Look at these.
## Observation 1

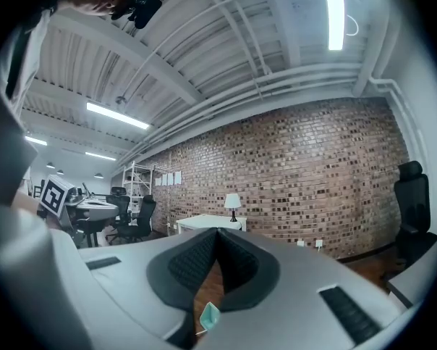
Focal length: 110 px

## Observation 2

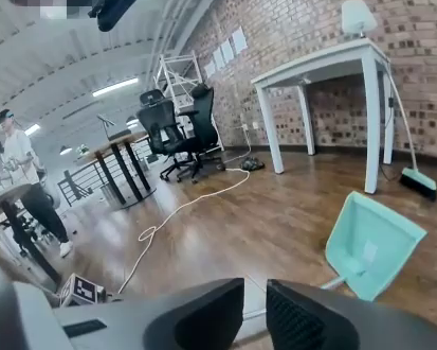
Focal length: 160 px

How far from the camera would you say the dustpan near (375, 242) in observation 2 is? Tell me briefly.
Somewhere near 0.27 metres.
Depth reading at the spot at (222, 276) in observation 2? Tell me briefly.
0.54 metres from the camera.
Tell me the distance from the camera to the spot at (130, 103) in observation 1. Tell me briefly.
Estimated at 1.67 metres.
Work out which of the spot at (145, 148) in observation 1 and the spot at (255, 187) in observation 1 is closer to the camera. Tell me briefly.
The spot at (255, 187) in observation 1 is nearer.
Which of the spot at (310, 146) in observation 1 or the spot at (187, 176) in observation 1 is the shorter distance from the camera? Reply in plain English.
The spot at (310, 146) in observation 1, by the look of it.
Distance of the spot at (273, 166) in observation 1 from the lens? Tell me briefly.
Roughly 1.42 metres.
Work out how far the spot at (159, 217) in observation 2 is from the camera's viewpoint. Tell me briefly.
Around 1.26 metres.
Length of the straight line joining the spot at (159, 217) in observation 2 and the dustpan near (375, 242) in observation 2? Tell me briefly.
Around 1.34 metres.
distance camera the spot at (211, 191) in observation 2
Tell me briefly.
It's roughly 1.39 metres from the lens.
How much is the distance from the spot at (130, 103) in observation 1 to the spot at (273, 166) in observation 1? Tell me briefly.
They're about 2.95 metres apart.
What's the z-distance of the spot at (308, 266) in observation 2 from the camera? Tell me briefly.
Somewhere near 0.43 metres.
